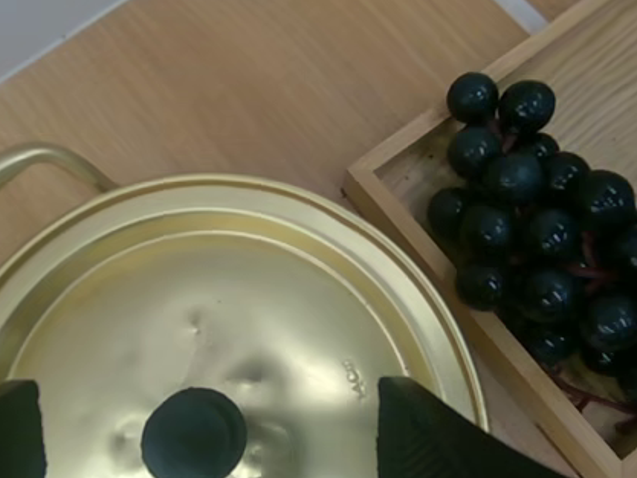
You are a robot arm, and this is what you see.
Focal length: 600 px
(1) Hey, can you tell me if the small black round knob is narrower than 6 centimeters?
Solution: yes
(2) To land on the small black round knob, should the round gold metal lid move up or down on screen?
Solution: down
